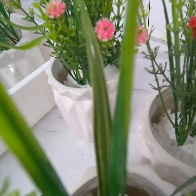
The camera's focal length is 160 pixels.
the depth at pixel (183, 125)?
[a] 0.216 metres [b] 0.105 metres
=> b
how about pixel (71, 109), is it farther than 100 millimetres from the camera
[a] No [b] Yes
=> b
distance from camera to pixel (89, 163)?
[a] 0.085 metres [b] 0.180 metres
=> b
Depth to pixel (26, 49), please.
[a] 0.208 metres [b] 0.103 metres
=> a
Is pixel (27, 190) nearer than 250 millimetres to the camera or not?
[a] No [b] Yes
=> b
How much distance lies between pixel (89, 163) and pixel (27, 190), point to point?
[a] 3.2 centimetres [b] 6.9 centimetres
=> b
